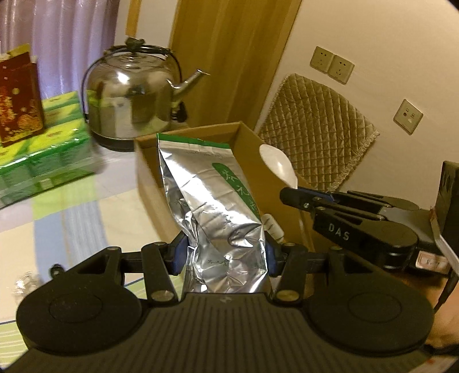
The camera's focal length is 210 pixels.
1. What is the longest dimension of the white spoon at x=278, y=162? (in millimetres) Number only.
61
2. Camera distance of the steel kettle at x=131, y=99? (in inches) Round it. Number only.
16
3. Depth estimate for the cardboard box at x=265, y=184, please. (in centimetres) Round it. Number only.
40
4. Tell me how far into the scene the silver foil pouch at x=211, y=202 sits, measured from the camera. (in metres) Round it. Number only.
0.13
